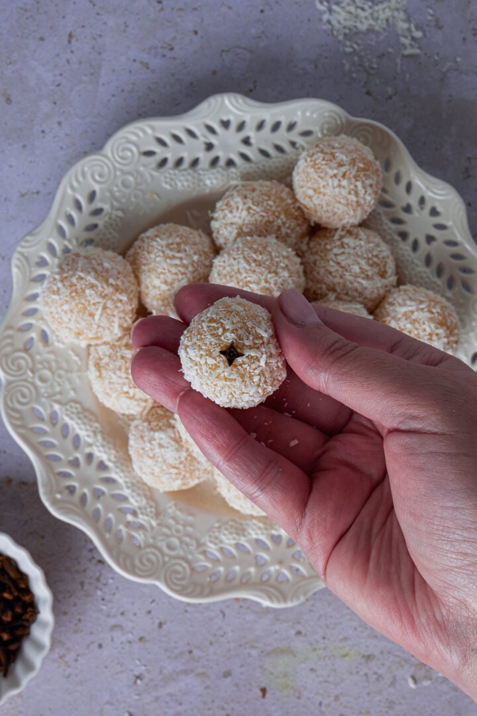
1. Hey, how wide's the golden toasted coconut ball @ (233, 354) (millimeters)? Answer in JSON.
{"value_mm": 34}
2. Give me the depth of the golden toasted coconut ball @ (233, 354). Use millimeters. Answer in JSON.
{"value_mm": 271}
